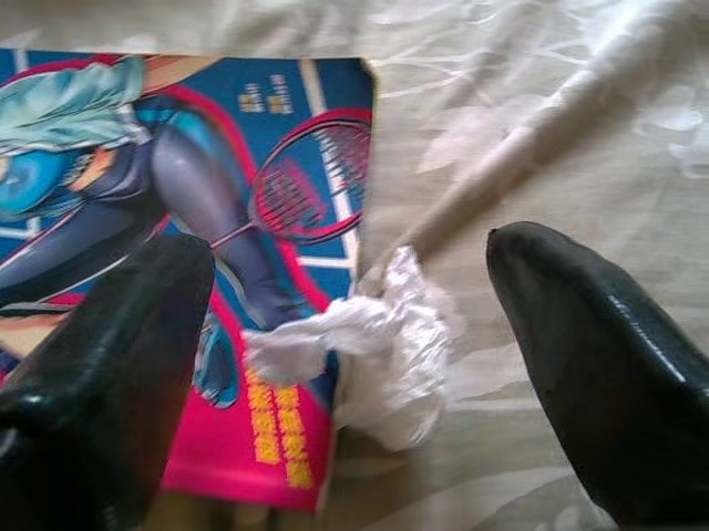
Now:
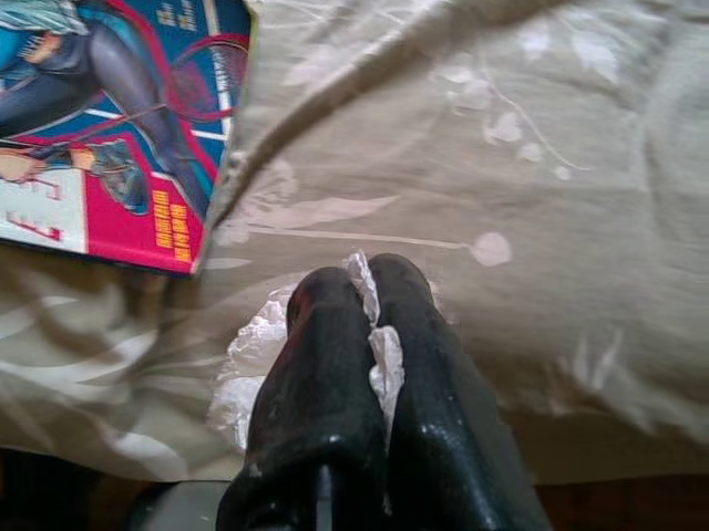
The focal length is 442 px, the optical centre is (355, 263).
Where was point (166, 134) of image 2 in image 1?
[260, 268]
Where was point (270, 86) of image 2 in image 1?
[401, 177]
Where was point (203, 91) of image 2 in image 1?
[310, 196]
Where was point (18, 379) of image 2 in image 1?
out of view
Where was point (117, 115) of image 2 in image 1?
hidden
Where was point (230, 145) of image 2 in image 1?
[356, 273]
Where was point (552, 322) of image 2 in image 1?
out of view
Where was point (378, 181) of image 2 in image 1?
hidden
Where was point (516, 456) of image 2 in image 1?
on the gripper
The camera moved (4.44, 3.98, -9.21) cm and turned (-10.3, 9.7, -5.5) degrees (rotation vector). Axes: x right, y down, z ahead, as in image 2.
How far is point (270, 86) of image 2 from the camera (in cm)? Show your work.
Match in image 1: (401, 177)
Lens distortion: small
With the camera's turn undone = (401, 177) rotated by (10.3, -9.7, 5.5) degrees = (339, 93)
Disparity in x = 339 - 270 = 69 px
Pixels from centre = 339 - 355 = -16 px
Depth = (focal length × move right - pixels from centre × move ahead) / disparity = (442 × 4.44 - (-16) × (-9.21)) / 69 = (1962.48 - 147.36) / 69 = 1815.12 / 69 = 26.3 cm
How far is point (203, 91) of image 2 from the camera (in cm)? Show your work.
Match in image 1: (310, 196)
Lens distortion: small
With the camera's turn undone = (310, 196) rotated by (10.3, -9.7, 5.5) degrees = (240, 100)
Disparity in x = 240 - 203 = 37 px
Pixels from centre = 240 - 355 = -115 px
Depth = (focal length × move right - pixels from centre × move ahead) / disparity = (442 × 4.44 - (-115) × (-9.21)) / 37 = (1962.48 - 1059.15) / 37 = 903.33 / 37 = 24.4 cm
